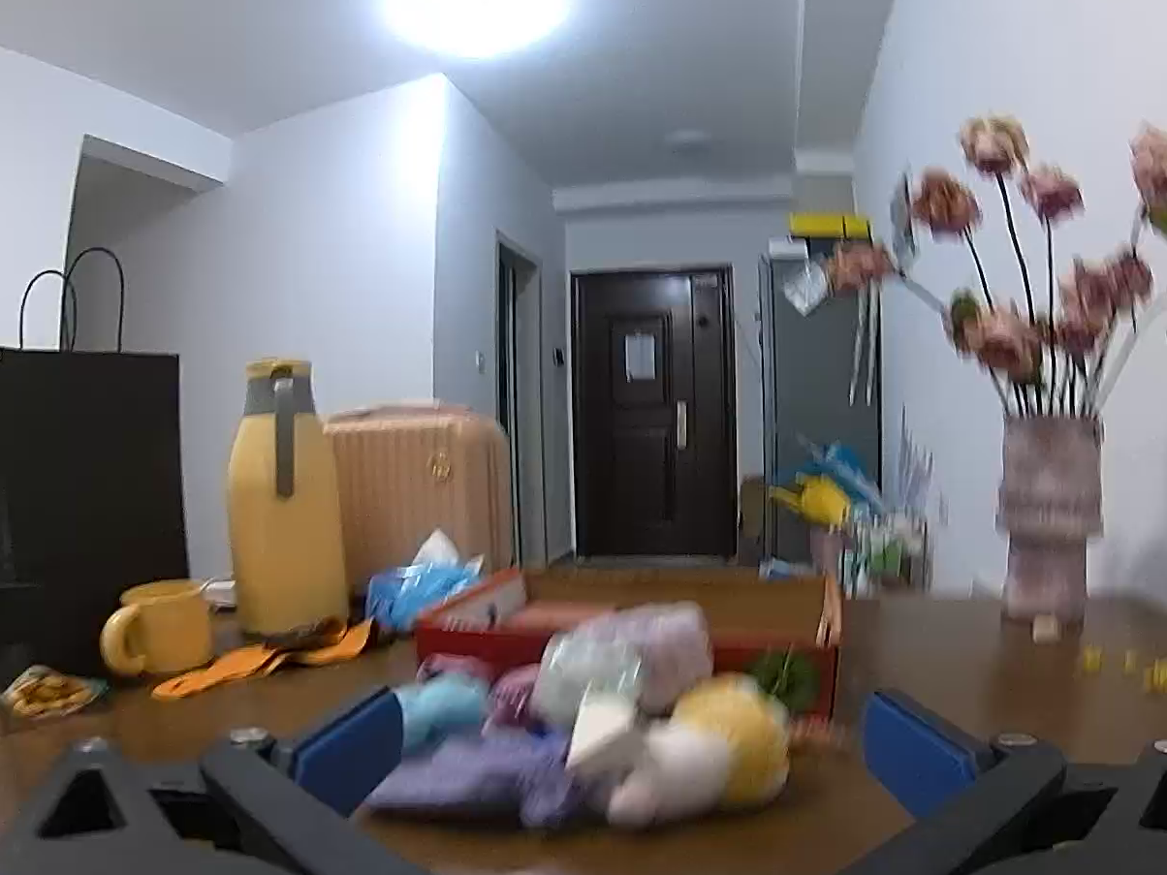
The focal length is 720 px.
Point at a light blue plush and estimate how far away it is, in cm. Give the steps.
Location: (442, 705)
Edge pixels: (432, 678), (450, 735)
Size in pixels = sqrt((450 - 432)**2 + (735 - 678)**2) = 60 px
True size ~ 3.5 cm
Distance = focal length * true size / size in pixels = 720 * 3.5 / 60 = 42.0 cm
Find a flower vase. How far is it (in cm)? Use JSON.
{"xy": [1051, 469], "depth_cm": 70.7}
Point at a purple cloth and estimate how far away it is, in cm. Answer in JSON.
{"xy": [507, 771], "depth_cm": 37.1}
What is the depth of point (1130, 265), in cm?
59.5
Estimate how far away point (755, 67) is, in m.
2.93
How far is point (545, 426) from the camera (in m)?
4.74
